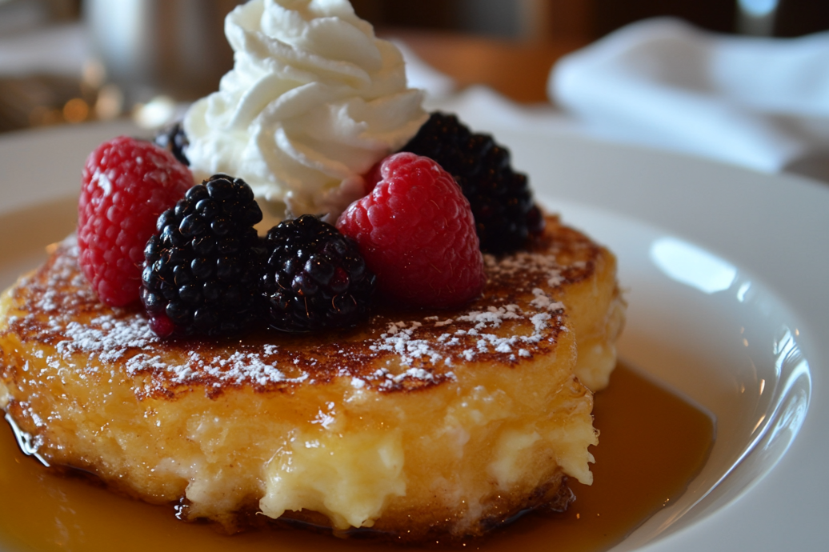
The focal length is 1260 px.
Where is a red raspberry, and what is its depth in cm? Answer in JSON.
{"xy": [124, 214], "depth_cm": 20.2}
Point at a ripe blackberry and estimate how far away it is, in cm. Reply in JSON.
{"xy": [203, 262], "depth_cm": 18.9}
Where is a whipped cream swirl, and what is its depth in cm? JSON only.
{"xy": [302, 102], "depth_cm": 21.2}
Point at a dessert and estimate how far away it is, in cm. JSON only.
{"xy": [348, 370], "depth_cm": 18.5}
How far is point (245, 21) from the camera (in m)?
0.221
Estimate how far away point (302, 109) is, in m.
0.213
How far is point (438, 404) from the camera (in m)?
0.180
